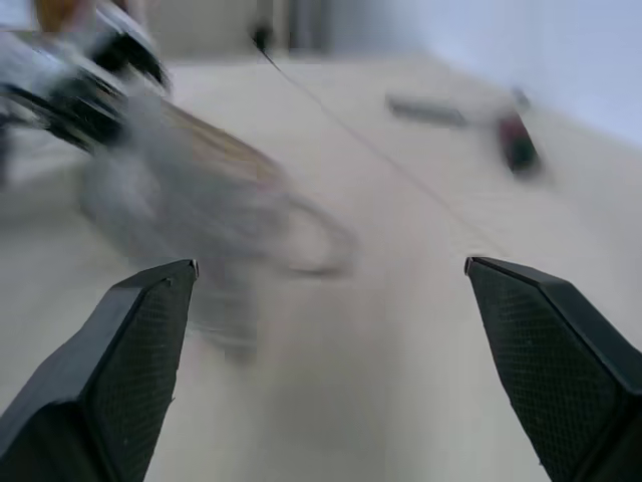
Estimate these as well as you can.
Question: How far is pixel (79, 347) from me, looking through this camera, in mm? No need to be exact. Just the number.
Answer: 62

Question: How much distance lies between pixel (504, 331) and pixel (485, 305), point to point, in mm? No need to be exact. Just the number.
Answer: 11

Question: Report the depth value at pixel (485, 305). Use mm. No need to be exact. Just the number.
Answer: 96

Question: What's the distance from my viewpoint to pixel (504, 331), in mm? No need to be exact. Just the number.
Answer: 86

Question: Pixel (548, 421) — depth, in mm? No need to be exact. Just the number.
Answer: 70

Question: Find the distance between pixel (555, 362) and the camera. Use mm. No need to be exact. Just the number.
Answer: 68

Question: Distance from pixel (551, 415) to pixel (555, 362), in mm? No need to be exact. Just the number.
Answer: 10

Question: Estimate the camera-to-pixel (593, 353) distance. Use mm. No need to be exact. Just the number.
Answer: 60

